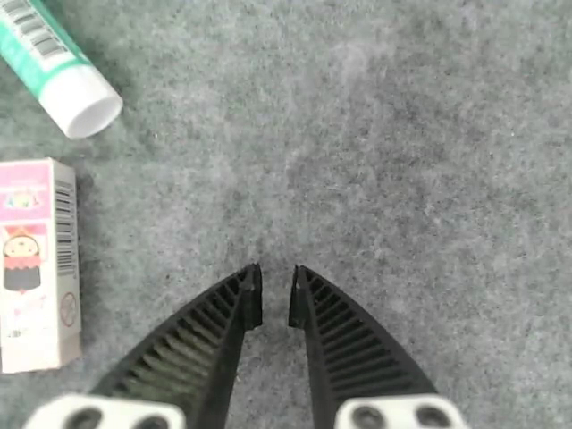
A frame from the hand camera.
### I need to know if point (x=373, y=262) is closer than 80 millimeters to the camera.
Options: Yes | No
No

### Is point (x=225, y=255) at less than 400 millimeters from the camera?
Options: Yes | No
Yes

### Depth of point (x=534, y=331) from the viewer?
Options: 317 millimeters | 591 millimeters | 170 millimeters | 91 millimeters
170 millimeters

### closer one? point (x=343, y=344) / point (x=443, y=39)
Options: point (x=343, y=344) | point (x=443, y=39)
point (x=343, y=344)

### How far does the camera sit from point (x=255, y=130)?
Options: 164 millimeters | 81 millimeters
164 millimeters

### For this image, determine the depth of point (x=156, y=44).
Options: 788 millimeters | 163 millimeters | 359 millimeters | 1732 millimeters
163 millimeters

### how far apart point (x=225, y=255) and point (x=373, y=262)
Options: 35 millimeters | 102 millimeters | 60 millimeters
60 millimeters

